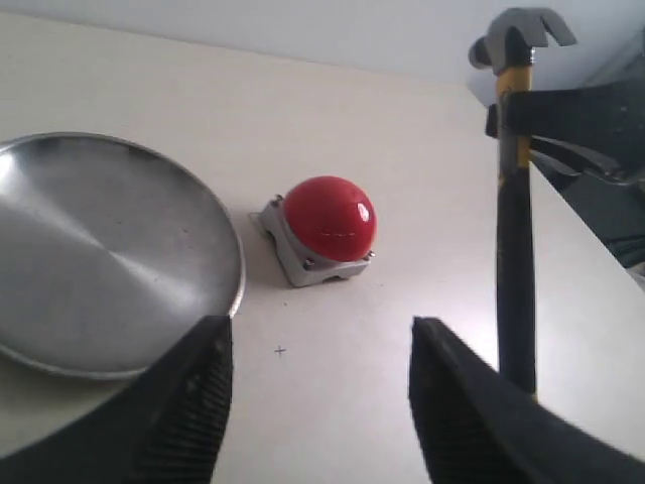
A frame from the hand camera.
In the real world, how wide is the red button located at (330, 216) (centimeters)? 7.9
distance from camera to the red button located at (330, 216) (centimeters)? 41.4
